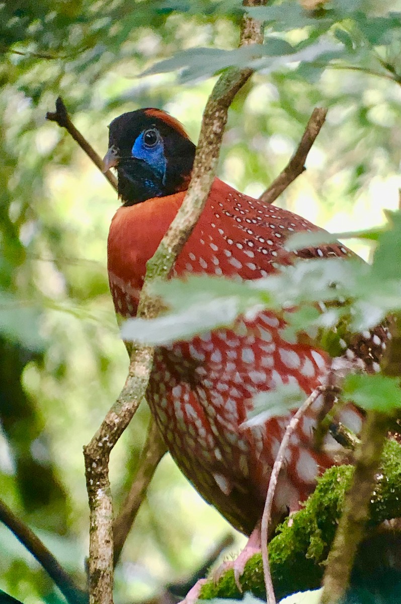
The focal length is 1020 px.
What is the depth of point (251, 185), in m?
1.079
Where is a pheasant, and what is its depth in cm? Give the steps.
Position in the image: (220, 358)
Edges: (148, 111), (274, 525)
Apparent size = sqrt((274 - 148)^2 + (525 - 111)^2) = 433 px
Physical size: about 34.0 cm
Distance = focal length * physical size / apparent size = 1020 * 34.0 / 433 = 80.1 cm
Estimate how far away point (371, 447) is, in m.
0.503
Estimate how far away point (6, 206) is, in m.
0.949
